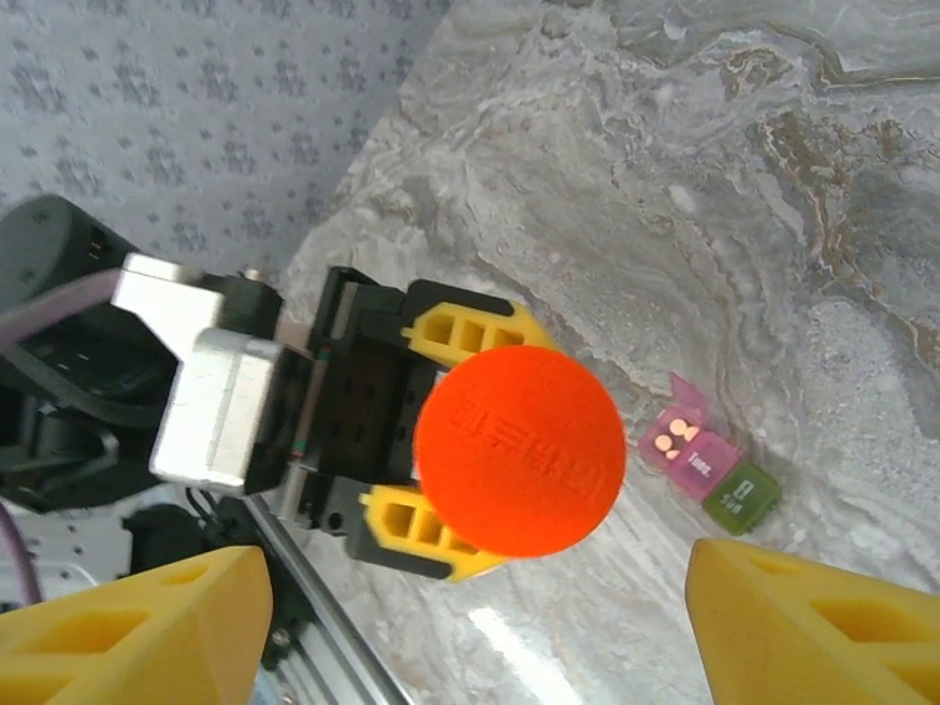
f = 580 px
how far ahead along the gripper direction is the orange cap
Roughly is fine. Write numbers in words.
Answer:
Forty-two millimetres.
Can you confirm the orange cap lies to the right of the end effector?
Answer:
Yes.
